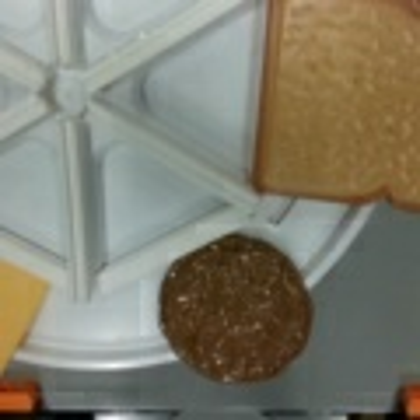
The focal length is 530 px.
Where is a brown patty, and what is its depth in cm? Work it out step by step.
Pixel: (236, 320)
Edges: (162, 308), (309, 308)
Size in the image = 309 - 162 = 147 px
Physical size ≈ 6.9 cm
Distance = focal length * physical size / size in the image = 530 * 6.9 / 147 = 24.9 cm
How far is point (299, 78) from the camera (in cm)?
20.5
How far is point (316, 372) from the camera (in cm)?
37.9
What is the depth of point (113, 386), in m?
0.38
